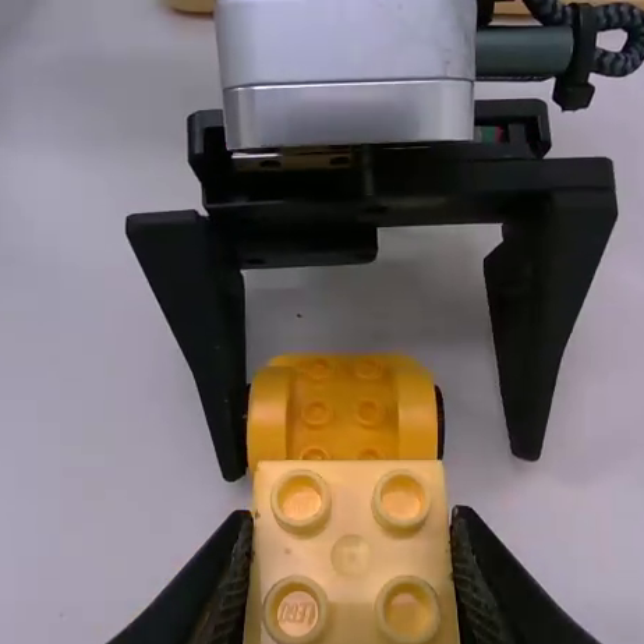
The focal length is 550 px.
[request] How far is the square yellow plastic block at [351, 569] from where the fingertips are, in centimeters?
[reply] Roughly 0.7 cm
